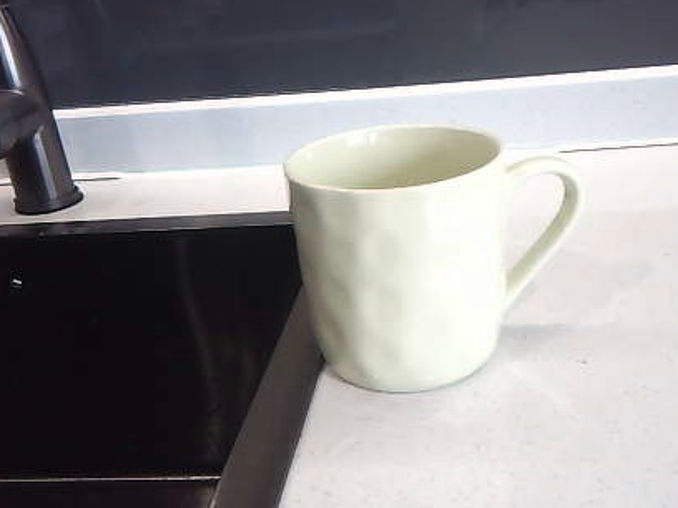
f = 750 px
How far away from the viewer does the spot at (509,432) sit? (in centimetres)
27.6 centimetres.
Is it the case that the spot at (640,160) is closer to the camera than the spot at (148,190)? Write 1 for yes and 0 for no.
1
Depth to the spot at (625,385), please. (in centimetres)
29.1 centimetres.
Quick one: depth of the spot at (512,249)? (in centimetres)
41.7 centimetres.
Give the 3D distance separating the spot at (512,249) and the spot at (383,68). (in centimetres)
23.8 centimetres.
For this image, determine the depth of the spot at (333,25). (in centimetres)
59.0 centimetres.
Guess how far the spot at (383,68) is from the lens. (in centimetres)
59.8 centimetres.
